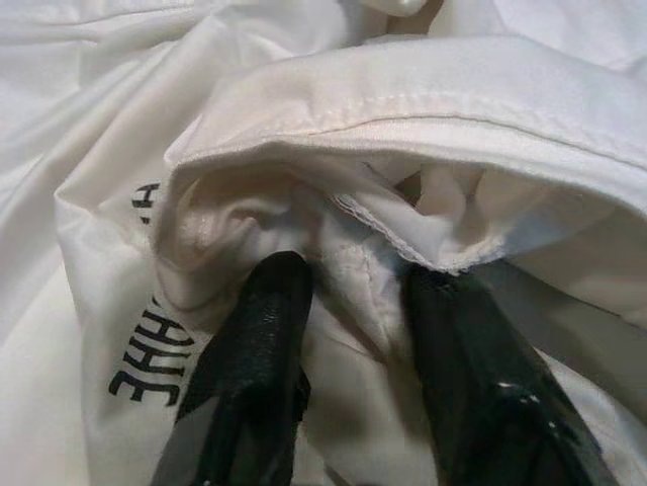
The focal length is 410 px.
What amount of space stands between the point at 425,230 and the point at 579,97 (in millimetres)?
37

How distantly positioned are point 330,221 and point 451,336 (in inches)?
1.25

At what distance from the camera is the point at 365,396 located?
9.3cm

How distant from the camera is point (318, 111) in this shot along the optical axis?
0.262 ft

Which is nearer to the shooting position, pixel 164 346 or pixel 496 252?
pixel 496 252

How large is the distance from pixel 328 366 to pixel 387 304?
0.87 inches

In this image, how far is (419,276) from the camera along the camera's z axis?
79mm

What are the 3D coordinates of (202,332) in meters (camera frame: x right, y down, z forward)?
(-0.029, 0.021, 0.096)

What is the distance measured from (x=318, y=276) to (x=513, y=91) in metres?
0.054

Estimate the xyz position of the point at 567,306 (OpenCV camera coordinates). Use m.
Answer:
(0.057, 0.015, 0.097)

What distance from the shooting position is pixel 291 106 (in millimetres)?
83

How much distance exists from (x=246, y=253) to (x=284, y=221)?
1.2cm

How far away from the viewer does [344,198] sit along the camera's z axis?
73 mm

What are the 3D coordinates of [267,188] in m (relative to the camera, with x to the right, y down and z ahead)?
(-0.012, -0.011, 0.082)

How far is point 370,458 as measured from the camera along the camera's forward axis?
0.290 feet

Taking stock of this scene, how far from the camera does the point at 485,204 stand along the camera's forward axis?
7.5 centimetres

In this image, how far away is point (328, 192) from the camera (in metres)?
0.076

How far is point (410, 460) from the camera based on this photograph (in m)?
0.084

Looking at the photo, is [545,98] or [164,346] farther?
[164,346]
